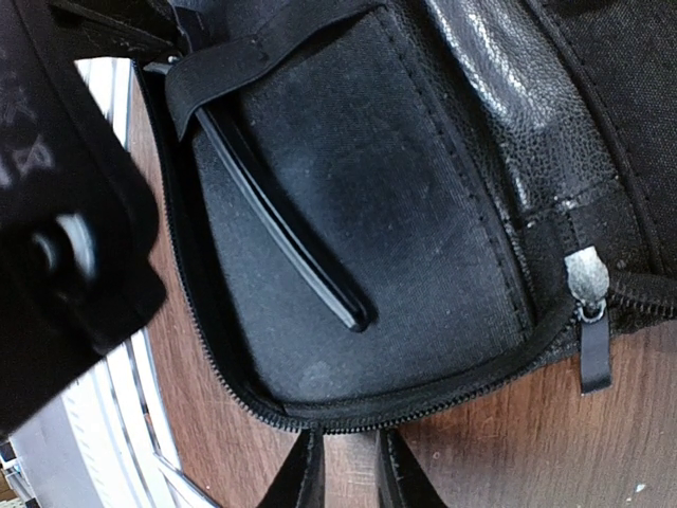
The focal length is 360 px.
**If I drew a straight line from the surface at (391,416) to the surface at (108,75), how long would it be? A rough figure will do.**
0.19 meters.

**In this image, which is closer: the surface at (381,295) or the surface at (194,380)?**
The surface at (381,295).

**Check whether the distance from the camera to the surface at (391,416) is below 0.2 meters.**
Yep.

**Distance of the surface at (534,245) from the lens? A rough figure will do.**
0.07 meters.

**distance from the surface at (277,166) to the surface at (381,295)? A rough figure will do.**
0.04 meters.

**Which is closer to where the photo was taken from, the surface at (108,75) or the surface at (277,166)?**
The surface at (277,166).

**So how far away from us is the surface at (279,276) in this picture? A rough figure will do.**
0.10 meters.

